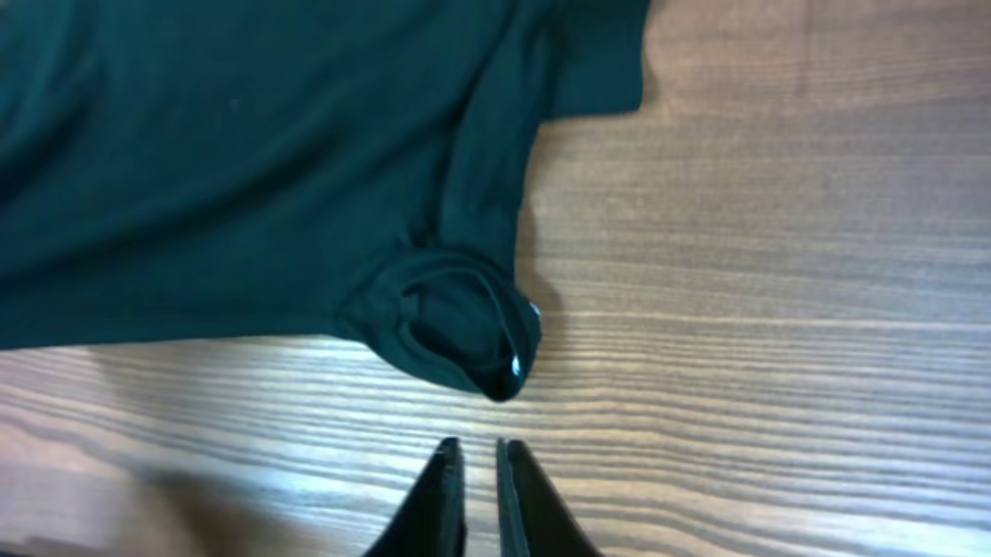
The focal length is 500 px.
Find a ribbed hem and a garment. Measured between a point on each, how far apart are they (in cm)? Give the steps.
Ribbed hem: at (600, 23), depth ≈ 32.0 cm
Garment: at (267, 149), depth ≈ 38.3 cm
Difference in the image plane ≈ 25.0 cm
Depth difference = 38.3 − 32.0 = 6.3 cm
Distance = √(difference in the image plane² + depth difference²) = √(25.0² + 6.3²) = 25.8 cm
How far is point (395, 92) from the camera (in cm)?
36.0
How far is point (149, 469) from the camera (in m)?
0.420
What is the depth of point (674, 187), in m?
0.305
